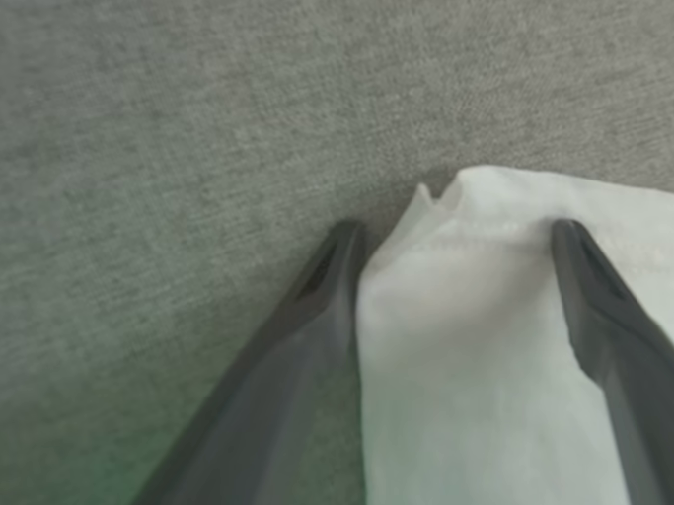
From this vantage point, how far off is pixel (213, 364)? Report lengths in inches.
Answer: Its depth is about 4 in.
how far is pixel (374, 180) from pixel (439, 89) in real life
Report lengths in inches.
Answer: Roughly 1 in.
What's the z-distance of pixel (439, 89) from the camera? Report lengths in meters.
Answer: Close to 0.09 m.
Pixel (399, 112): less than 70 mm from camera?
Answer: no
